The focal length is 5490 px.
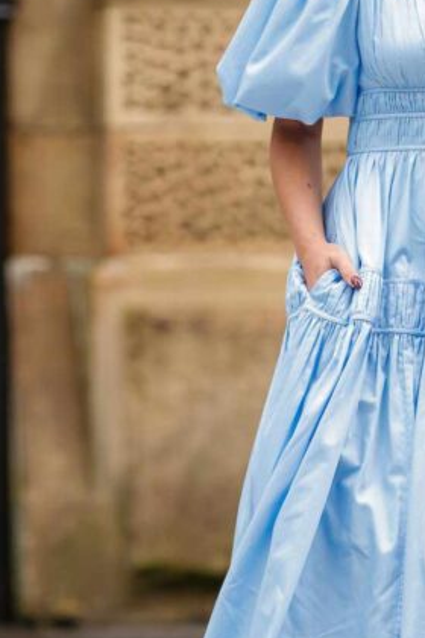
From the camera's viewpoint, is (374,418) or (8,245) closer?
(374,418)

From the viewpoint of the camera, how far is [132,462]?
17069 mm

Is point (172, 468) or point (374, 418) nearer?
point (374, 418)

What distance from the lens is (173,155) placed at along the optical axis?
1720 cm

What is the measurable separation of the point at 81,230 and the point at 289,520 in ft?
27.9

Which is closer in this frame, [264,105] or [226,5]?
[264,105]

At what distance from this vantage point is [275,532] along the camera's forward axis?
908 cm

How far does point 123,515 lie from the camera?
17112 mm

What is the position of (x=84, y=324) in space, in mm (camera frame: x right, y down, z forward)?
(-400, 17, 17154)

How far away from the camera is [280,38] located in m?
9.27

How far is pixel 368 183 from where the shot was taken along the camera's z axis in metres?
9.32

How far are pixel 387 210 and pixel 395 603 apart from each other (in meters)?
0.73

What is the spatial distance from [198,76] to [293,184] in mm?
7817

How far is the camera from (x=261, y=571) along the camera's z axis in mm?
9175

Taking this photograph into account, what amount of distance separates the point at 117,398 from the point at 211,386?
0.96 feet

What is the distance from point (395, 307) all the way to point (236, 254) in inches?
317

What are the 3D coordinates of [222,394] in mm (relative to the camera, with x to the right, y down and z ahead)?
(31, 233, 17048)

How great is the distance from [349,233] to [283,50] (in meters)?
0.34

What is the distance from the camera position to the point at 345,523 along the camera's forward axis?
908cm

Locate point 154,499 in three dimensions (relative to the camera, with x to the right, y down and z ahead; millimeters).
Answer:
(-181, 558, 17068)

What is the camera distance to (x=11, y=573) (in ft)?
57.0
